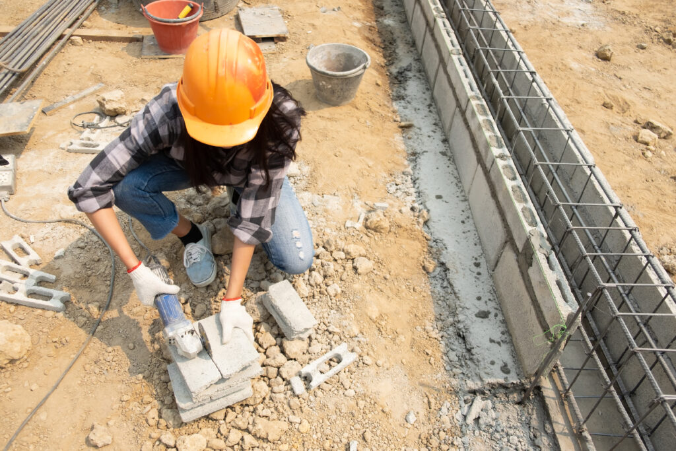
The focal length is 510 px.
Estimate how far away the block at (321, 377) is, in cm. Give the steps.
Endpoints: (305, 388), (356, 353)
Real span: about 18.0 cm
Span in the image = sqrt((356 - 305)^2 + (388 - 353)^2) = 62 px
Depth = focal length * real span / span in the image = 510 * 18.0 / 62 = 148.1 cm
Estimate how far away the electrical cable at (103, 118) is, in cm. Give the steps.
Endpoints: (70, 120), (130, 122)
Real span: about 27.3 cm
Span in the image = sqrt((130 - 70)^2 + (122 - 120)^2) = 60 px
Depth = focal length * real span / span in the image = 510 * 27.3 / 60 = 232.1 cm
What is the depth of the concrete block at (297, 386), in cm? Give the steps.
Endpoints: (294, 376), (301, 394)
Real span: about 5.5 cm
Span in the image = sqrt((301 - 294)^2 + (394 - 376)^2) = 19 px
Depth = focal length * real span / span in the image = 510 * 5.5 / 19 = 147.6 cm
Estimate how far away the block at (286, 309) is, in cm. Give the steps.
Endpoints: (271, 284), (307, 337)
Real span: about 19.8 cm
Span in the image = sqrt((307 - 271)^2 + (337 - 284)^2) = 64 px
Depth = focal length * real span / span in the image = 510 * 19.8 / 64 = 157.8 cm
